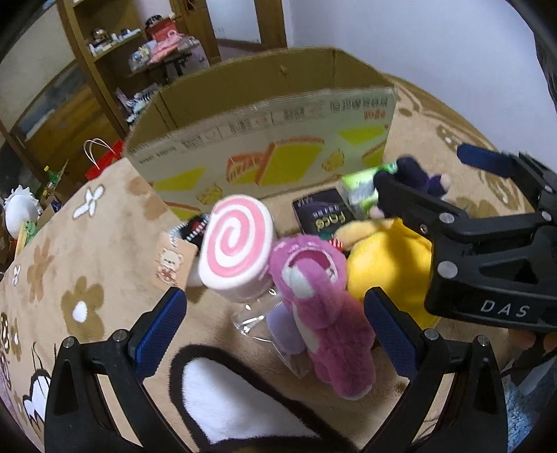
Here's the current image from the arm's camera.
Camera-to-spot at (339,138) range?
(1) 568 mm
(2) 172 mm
(3) 312 mm
(2)
Under 400 mm from the camera, the spot at (243,126)?
(1) Yes
(2) No
(1)
Compute the depth of the spot at (280,377) in camera coordinates.
(1) 140 mm
(2) 239 mm
(3) 82 mm
(1)
At what distance from the camera does the spot at (104,128) appear?
(1) 868 mm
(2) 1600 mm
(1)
